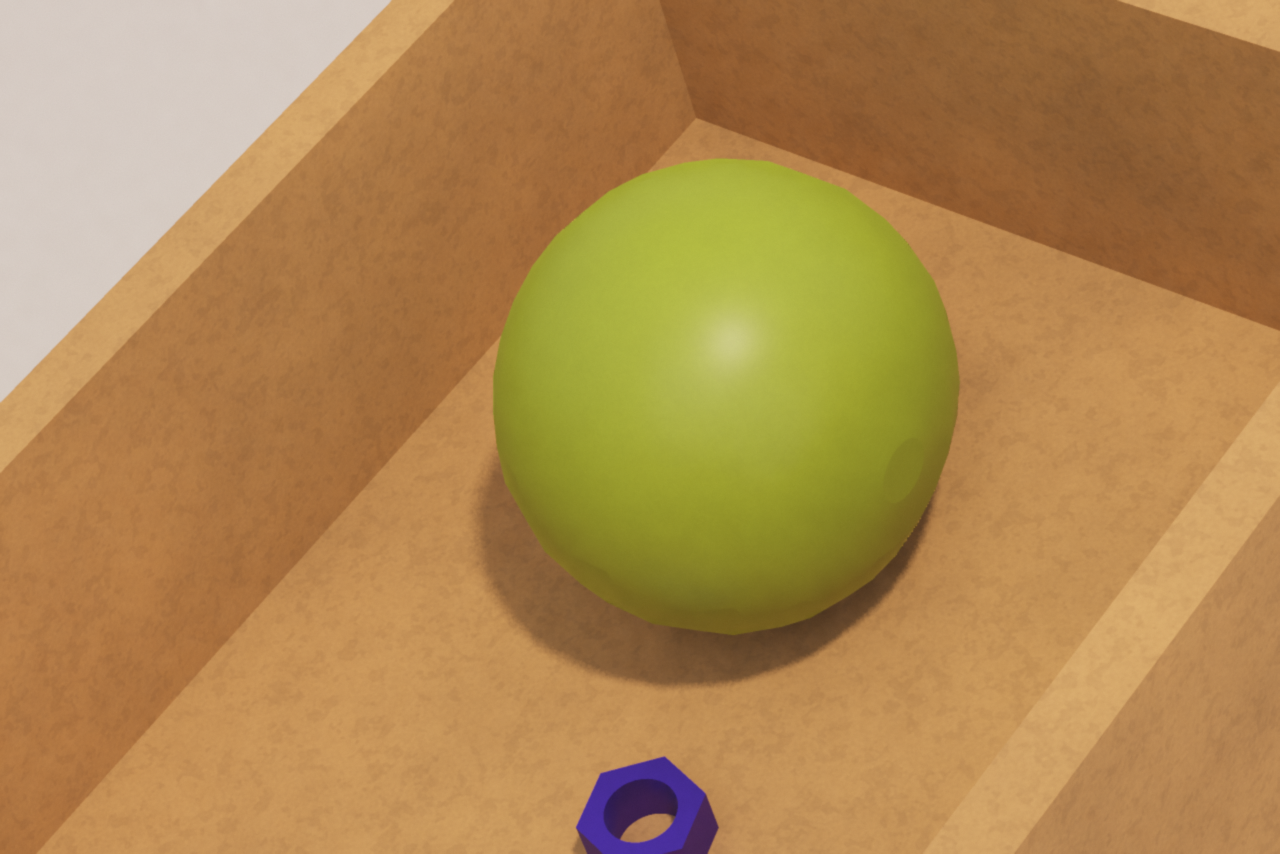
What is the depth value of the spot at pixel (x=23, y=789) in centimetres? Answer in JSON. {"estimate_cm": 62}
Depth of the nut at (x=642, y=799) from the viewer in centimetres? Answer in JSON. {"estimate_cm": 60}
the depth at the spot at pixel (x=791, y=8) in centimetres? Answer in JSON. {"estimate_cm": 66}
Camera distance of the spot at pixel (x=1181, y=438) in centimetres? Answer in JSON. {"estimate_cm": 63}
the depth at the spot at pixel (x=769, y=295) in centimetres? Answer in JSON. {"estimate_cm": 57}
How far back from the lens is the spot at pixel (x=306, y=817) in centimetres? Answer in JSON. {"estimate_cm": 62}
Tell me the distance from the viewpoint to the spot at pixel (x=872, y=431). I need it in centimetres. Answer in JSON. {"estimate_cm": 57}
